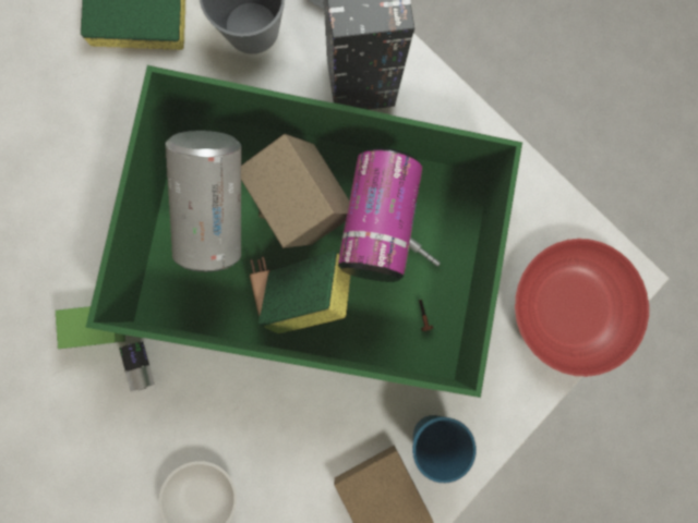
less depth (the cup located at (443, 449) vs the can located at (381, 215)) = the can
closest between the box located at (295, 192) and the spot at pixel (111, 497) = the box located at (295, 192)
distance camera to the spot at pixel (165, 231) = 28.8 inches
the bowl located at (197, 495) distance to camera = 27.7 inches
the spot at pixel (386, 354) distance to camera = 28.4 inches
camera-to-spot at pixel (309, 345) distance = 28.4 inches
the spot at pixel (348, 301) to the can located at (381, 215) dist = 6.4 inches
